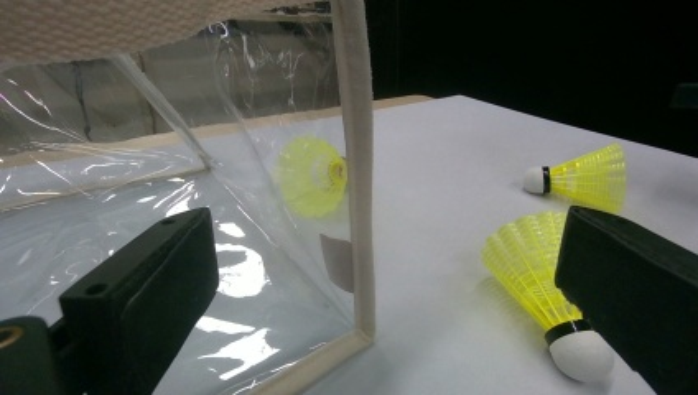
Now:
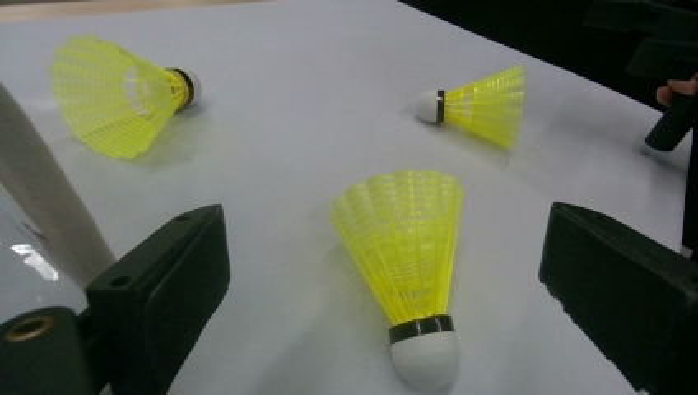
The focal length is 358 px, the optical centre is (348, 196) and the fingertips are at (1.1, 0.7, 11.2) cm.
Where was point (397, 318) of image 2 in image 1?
[547, 325]
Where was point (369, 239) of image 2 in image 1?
[522, 263]
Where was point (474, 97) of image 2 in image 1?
[577, 171]
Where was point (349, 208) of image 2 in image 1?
[501, 242]
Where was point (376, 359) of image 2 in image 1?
[537, 361]
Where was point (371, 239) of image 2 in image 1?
[523, 262]
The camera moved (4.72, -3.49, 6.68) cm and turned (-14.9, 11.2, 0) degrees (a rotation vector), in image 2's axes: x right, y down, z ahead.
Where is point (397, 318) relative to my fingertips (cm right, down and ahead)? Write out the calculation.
In image 1: (547, 325)
Lens distortion: small
With the camera's turn undone = (547, 325) rotated by (14.9, -11.2, 0) degrees = (455, 221)
Parallax in y = 221 − 318 = -97 px
Pixels from centre = 221 − 196 = 25 px
Depth = (focal length × move down − pixels from centre × move ahead) ÷ parallax = (358 × (-3.49) − 25 × 6.68) ÷ (-97) = (-1249.42 − 167) ÷ (-97) = -1416.42 ÷ (-97) = 14.6 cm
Right of the camera = (x − centre x) × depth ÷ focal length = (397 − 348) × 14.6 ÷ 358 = 2.0 cm
Down from the camera = (y − centre y) × depth ÷ focal length = (318 − 196) × 14.6 ÷ 358 = 5.0 cm
Offset = (right, down, depth) − fingertips = (2.0, 5.0, 14.6) − (1.1, 0.7, 11.2) = (0.9, 4.3, 3.4) cm
Would closing now pinch that exact spot? no
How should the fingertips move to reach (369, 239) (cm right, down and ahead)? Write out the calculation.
In image 1: (522, 263)
Lens distortion: small
With the camera's turn undone = (522, 263) rotated by (14.9, -11.2, 0) degrees = (440, 167)
Parallax in y = 167 − 239 = -72 px
Pixels from centre = 167 − 196 = -29 px
Depth = (focal length × move down − pixels from centre × move ahead) ÷ parallax = (358 × (-3.49) − (-29) × 6.68) ÷ (-72) = (-1249.42 − (-193.72)) ÷ (-72) = -1055.7 ÷ (-72) = 14.7 cm
Right of the camera = (x − centre x) × depth ÷ focal length = (369 − 348) × 14.7 ÷ 358 = 0.9 cm
Down from the camera = (y − centre y) × depth ÷ focal length = (239 − 196) × 14.7 ÷ 358 = 1.8 cm
Offset = (right, down, depth) − fingertips = (0.9, 1.8, 14.7) − (1.1, 0.7, 11.2) = (-0.2, 1.1, 3.5) cm
Would closing now pinch that exact spot? no
